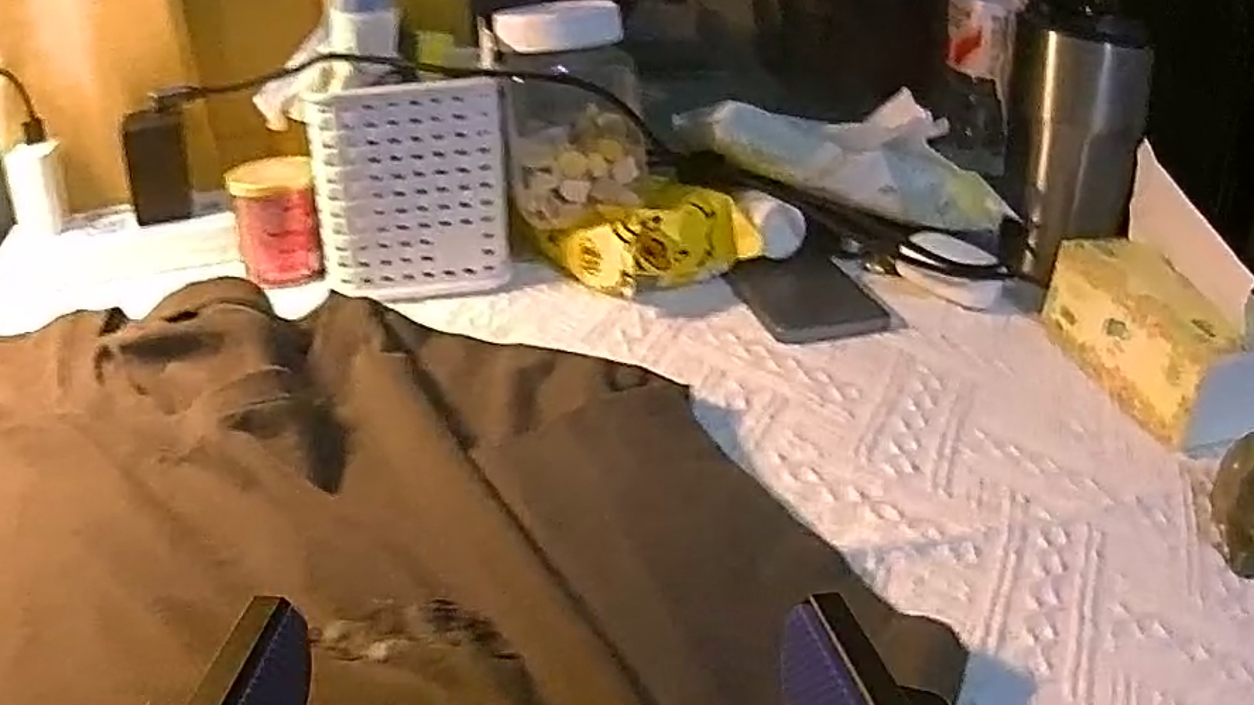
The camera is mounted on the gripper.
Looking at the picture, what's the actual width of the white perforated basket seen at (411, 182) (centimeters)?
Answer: About 9 centimeters across.
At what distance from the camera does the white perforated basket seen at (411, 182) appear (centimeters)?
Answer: About 42 centimeters.
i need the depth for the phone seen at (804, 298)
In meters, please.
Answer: About 0.43 meters from the camera.
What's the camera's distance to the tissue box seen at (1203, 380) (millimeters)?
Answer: It's roughly 291 millimeters from the lens.
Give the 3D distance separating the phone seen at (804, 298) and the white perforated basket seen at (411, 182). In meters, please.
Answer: It comes to 0.21 meters.
